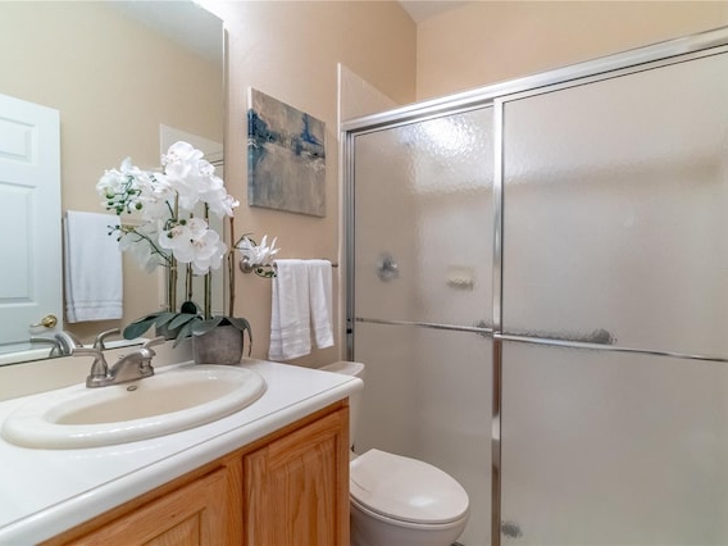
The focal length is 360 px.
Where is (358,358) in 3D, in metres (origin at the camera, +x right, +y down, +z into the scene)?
(-0.03, 0.44, 1.85)

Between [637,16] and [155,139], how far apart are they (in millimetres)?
2323

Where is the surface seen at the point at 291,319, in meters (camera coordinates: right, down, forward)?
(-0.27, 0.18, 1.37)

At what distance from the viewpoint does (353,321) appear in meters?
1.86

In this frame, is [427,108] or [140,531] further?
[427,108]

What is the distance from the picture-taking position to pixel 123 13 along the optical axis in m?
0.98

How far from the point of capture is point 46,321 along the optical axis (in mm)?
847

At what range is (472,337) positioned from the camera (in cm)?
158

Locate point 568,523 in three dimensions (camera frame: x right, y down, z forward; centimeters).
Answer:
(80, 98, 141)

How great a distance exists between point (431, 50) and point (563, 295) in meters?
1.92

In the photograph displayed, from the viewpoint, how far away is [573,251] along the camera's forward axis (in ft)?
4.44

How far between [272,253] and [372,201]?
0.74 meters

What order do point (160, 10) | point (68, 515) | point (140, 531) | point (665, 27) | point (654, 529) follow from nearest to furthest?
1. point (68, 515)
2. point (140, 531)
3. point (160, 10)
4. point (654, 529)
5. point (665, 27)

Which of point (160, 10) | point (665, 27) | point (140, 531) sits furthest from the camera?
point (665, 27)

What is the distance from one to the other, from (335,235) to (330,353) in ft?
1.87

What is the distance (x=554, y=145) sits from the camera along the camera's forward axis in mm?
1375

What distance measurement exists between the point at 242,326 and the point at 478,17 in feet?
7.68

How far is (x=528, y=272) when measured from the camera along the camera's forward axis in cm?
143

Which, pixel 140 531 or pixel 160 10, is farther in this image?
pixel 160 10

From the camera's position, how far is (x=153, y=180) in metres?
0.94

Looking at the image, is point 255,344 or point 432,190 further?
point 432,190

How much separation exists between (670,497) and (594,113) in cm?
137

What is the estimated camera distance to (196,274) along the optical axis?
44.2 inches
